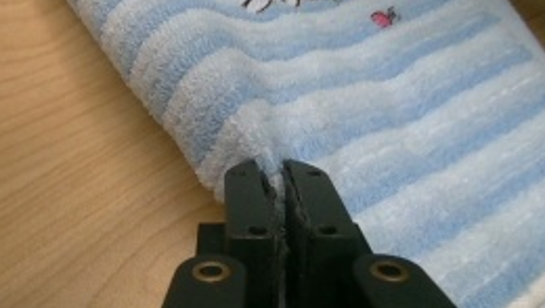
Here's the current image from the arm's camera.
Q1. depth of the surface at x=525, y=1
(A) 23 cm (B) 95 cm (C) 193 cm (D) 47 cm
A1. A

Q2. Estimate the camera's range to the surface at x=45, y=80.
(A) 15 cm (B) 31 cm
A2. A

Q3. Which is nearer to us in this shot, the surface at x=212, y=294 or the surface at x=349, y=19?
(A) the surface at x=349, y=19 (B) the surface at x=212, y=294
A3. B

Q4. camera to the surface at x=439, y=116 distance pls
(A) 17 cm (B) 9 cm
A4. A

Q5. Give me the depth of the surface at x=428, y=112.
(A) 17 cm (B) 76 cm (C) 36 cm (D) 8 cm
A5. A

